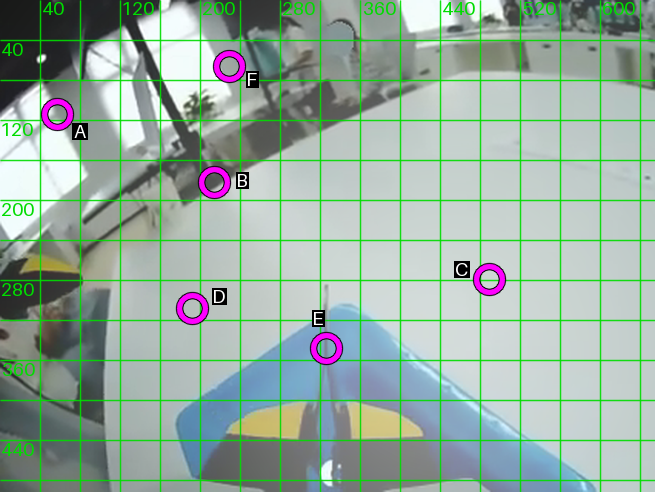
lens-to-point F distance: 3.62 m
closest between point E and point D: Point E
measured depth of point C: 0.23 m
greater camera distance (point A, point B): Point A
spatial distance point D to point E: 0.21 m
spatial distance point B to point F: 3.61 m
